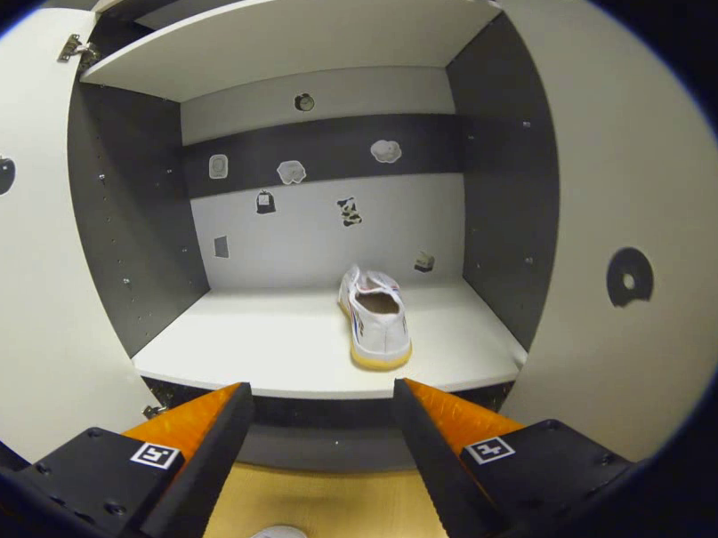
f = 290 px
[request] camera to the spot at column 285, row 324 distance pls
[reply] Estimated at 38.6cm.
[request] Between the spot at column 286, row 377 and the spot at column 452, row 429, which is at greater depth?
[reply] I think the spot at column 286, row 377.
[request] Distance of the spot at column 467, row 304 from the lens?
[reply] 40.7cm, roughly.
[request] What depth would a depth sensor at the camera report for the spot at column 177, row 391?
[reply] Its depth is about 34.5cm.
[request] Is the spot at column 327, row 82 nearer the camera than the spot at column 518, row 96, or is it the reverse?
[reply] The spot at column 518, row 96, it seems.
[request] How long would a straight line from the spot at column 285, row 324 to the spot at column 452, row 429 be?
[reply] Close to 32.8cm.
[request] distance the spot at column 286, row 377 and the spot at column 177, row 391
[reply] It's about 24.0cm.
